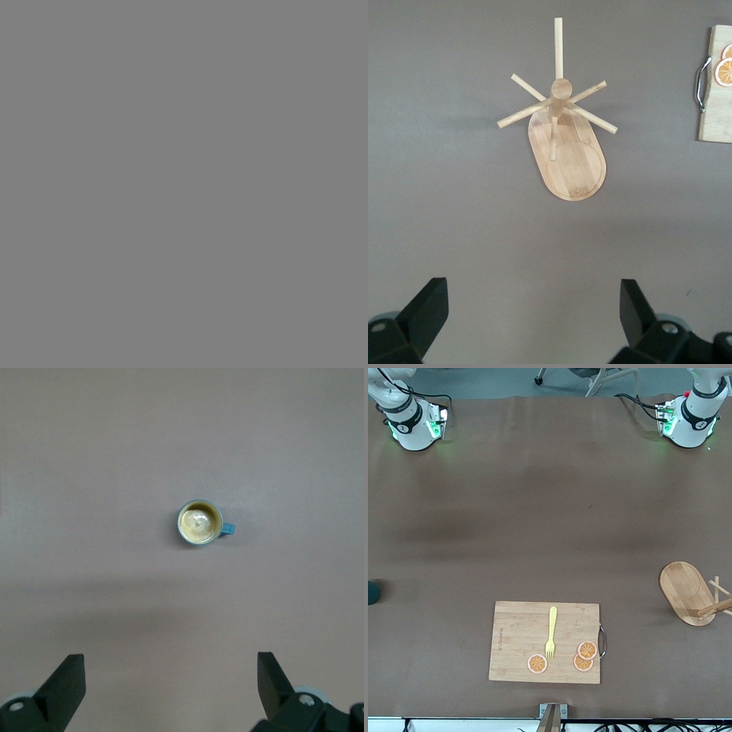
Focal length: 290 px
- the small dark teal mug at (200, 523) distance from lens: 59 cm
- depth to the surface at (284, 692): 11 cm
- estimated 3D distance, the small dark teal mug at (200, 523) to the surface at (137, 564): 16 cm
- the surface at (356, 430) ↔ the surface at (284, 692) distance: 66 cm
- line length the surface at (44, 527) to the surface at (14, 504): 8 cm
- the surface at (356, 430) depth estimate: 60 cm
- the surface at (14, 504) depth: 62 cm
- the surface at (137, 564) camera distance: 63 cm
